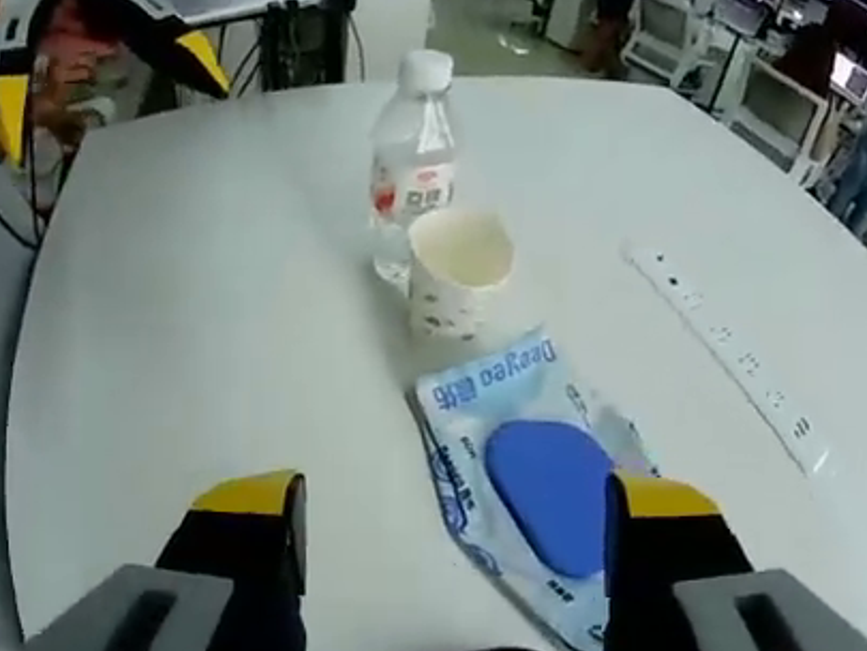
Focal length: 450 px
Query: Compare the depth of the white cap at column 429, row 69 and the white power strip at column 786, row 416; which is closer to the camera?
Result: The white cap.
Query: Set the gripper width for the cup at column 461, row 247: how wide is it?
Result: Around 60 mm.
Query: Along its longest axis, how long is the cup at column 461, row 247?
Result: Around 88 mm.
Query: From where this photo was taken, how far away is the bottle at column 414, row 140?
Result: Around 275 mm.
